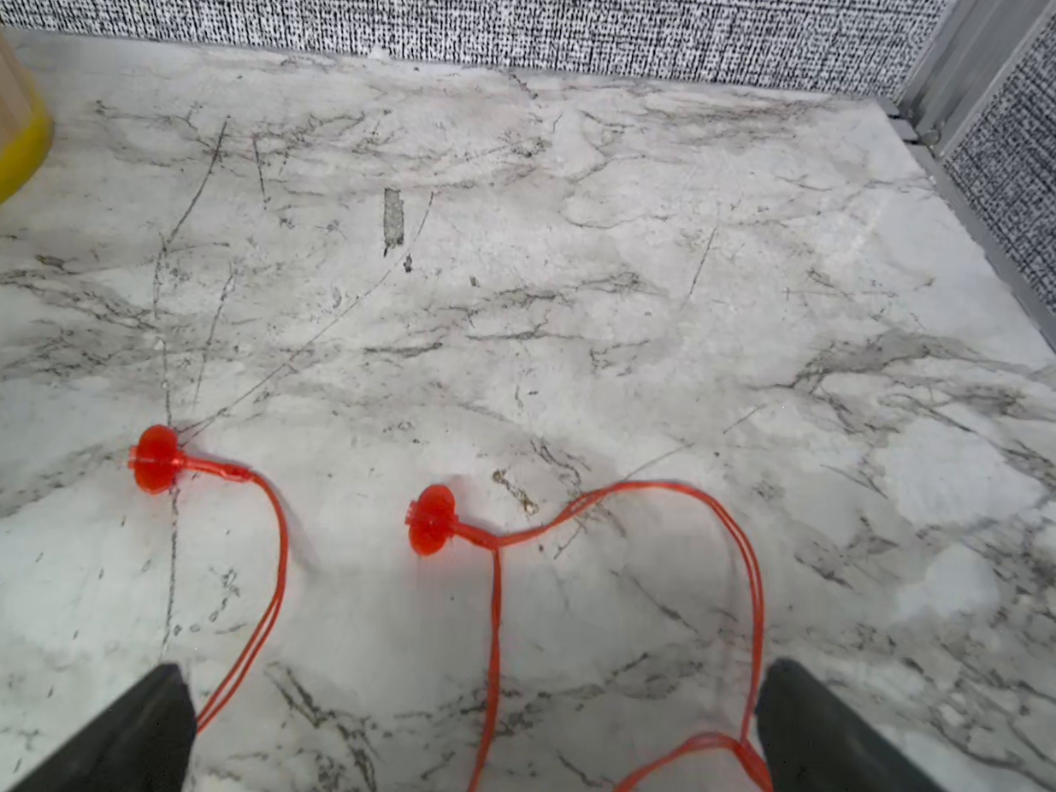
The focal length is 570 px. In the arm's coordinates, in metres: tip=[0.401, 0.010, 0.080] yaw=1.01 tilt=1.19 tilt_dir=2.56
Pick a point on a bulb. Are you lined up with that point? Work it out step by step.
Bulb: pixel (432, 519)
Where the gripper would land if it went straight down: (466, 777)
Offset right in the image ≈ -0.012 m
Offset up in the image ≈ 0.059 m
Image right, in the arm's axes = (cos(yaw), sin(yaw)) = (cos(1.01), sin(1.01)) = (0.532, 0.847)
Image up, in the arm's axes = (-sin(yaw), cos(yaw)) = (-0.847, 0.532)
Move = offset right * image right + offset up * image up = -0.012 * (0.532, 0.847) + 0.059 * (-0.847, 0.532) = (-0.056, 0.021) m
Goal = tip + move = (0.401, 0.010) + (-0.056, 0.021) = (0.345, 0.031) m
Length of the move = sqrt((-0.056)^2 + 0.021^2) = 0.060 m
Lined up (within 0.02 m)? 0.060 >= 0.02, so no
